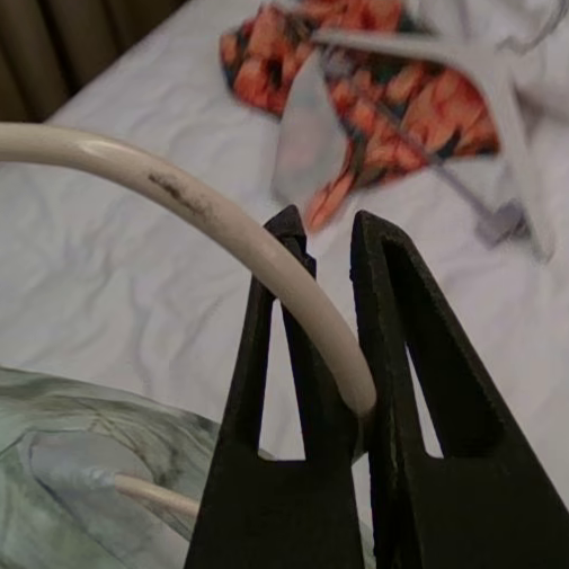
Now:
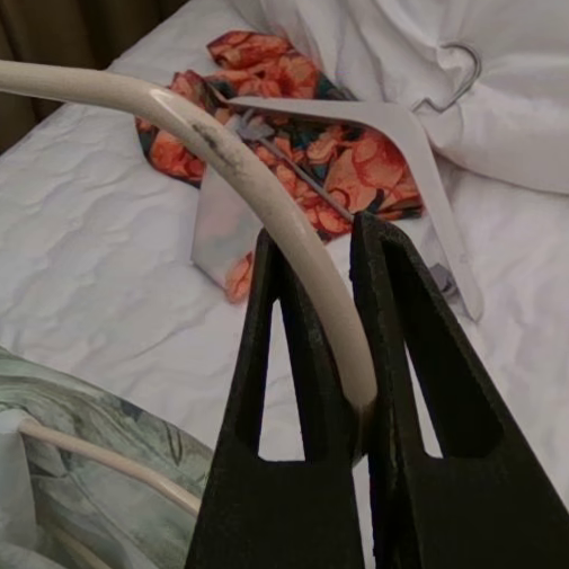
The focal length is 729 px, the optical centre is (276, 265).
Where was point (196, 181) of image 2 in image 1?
[278, 111]
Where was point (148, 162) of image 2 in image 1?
[231, 94]
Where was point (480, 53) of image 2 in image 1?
out of view
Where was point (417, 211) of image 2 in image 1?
[493, 151]
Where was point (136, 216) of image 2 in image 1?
[220, 146]
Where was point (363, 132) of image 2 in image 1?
[444, 70]
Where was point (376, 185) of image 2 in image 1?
[455, 123]
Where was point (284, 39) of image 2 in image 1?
out of view
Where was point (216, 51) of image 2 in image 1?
out of view
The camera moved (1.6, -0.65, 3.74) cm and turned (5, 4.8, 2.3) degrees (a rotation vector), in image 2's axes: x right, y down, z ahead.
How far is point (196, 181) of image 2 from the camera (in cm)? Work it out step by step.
Match in image 1: (278, 111)
Lens distortion: small
With the camera's turn undone = (278, 111) rotated by (-5, -4.8, -2.3) degrees = (212, 177)
Parallax in x = 212 - 196 = 16 px
Pixels from centre = 212 - 276 = -64 px
Depth = (focal length · move right - pixels from centre · move ahead) / parallax = (729 · 1.6 - (-64) · 3.74) / 16 = (1166.4 - (-239.36)) / 16 = 1405.76 / 16 = 87.9 cm
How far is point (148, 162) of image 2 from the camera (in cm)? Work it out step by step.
Match in image 1: (231, 94)
Lens distortion: small
With the camera's turn undone = (231, 94) rotated by (-5, -4.8, -2.3) degrees = (165, 162)
Parallax in x = 165 - 148 = 17 px
Pixels from centre = 165 - 276 = -111 px
Depth = (focal length · move right - pixels from centre · move ahead) / parallax = (729 · 1.6 - (-111) · 3.74) / 17 = (1166.4 - (-415.14)) / 17 = 1581.54 / 17 = 93.0 cm
